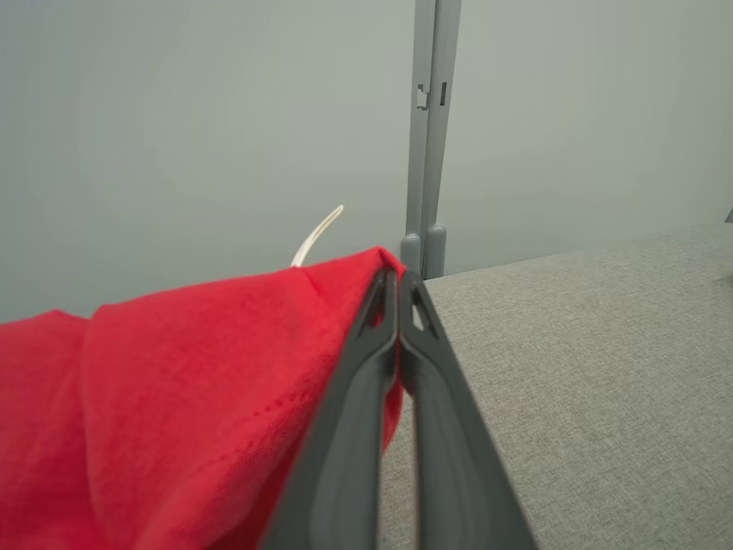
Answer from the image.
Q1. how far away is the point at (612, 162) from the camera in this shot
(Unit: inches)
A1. 28.2 in

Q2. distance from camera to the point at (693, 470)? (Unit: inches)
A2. 8.1 in

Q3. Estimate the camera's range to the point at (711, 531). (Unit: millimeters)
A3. 181 mm

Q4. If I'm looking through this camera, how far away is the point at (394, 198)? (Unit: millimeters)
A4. 622 mm

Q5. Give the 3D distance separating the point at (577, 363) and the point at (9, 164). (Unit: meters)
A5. 0.646 m

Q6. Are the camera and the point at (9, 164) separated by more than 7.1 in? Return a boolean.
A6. True

